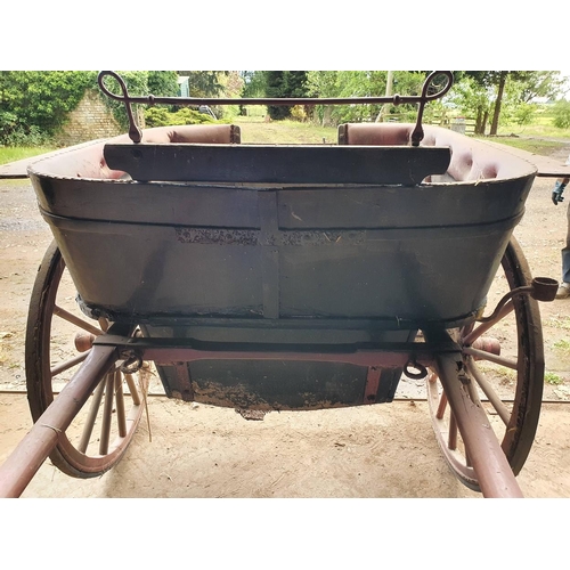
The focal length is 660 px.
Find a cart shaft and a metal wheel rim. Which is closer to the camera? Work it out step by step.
Cart shaft: at (477, 431), depth ≈ 161.4 cm
Metal wheel rim: at (524, 379), depth ≈ 204.9 cm
Comparison: 161.4 < 204.9
Closer: cart shaft
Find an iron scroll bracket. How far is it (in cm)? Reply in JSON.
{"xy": [429, 95], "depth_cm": 181.9}
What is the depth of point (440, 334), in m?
1.82
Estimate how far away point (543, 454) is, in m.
2.68
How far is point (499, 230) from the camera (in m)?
1.69
